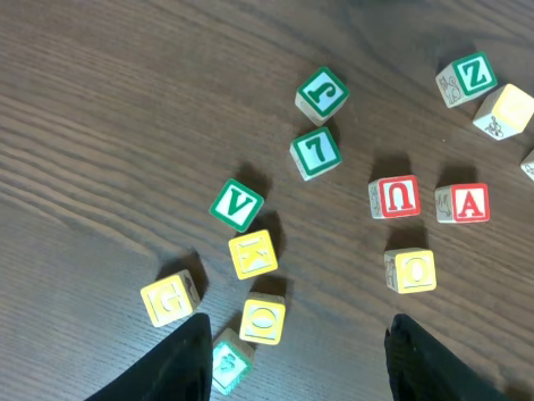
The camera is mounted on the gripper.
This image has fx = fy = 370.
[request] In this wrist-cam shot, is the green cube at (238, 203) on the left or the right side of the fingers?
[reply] Left.
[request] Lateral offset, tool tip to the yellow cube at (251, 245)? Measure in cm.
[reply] 3.3 centimeters left.
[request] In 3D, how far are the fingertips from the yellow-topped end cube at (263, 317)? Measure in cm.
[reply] 18.1 centimeters.
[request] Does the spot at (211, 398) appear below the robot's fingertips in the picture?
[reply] Yes.
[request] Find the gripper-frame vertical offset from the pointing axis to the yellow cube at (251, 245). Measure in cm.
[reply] 7.4 centimeters down.
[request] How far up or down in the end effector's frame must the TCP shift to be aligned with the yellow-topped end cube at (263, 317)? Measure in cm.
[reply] 11.9 centimeters down.
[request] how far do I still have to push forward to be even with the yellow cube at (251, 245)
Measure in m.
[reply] 0.159 meters.
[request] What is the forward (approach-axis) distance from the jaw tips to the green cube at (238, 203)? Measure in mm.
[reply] 173 millimeters.
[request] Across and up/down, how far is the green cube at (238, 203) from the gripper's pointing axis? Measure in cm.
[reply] 4.3 centimeters left, 4.7 centimeters down.
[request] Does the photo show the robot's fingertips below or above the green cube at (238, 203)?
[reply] Below.
